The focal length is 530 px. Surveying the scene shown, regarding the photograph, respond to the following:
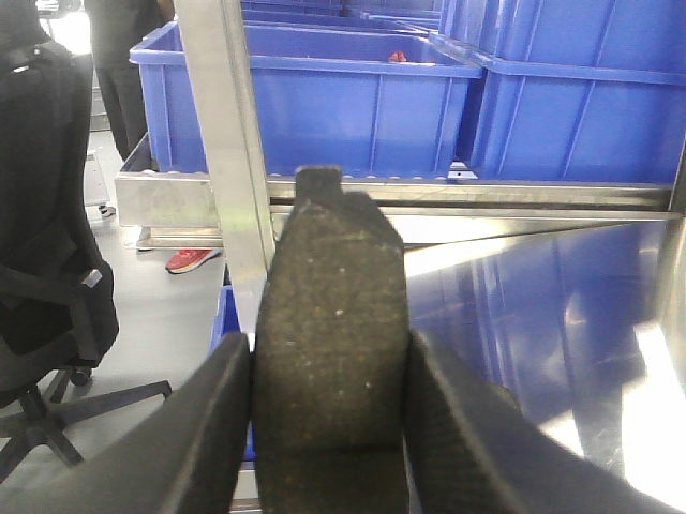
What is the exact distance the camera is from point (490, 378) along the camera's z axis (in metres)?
0.472

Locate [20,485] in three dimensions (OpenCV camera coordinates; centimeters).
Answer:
(-77.8, 63.1, 133.1)

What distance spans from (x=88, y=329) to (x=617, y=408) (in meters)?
1.027

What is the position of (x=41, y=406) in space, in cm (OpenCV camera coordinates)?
(-71.2, 42.3, 130.9)

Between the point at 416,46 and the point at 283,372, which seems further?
the point at 416,46

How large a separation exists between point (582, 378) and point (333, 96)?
46.8 cm

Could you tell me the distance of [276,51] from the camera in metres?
0.952

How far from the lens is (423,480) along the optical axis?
0.102 meters

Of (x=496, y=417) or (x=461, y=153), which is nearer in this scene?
(x=496, y=417)

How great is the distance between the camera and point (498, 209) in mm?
726

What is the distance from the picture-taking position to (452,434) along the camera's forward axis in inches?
3.30

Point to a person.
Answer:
[123,55]

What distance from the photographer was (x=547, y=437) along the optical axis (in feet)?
0.258

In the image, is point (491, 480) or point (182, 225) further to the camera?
point (182, 225)

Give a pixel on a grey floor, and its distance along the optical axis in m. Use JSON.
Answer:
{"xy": [162, 343], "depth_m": 1.810}

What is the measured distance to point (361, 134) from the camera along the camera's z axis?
2.523 ft

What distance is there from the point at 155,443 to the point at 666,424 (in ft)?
1.523

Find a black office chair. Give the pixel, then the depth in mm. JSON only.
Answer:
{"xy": [54, 269], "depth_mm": 1122}

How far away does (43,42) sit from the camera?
0.946m

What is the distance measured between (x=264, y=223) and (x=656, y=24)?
57.7cm
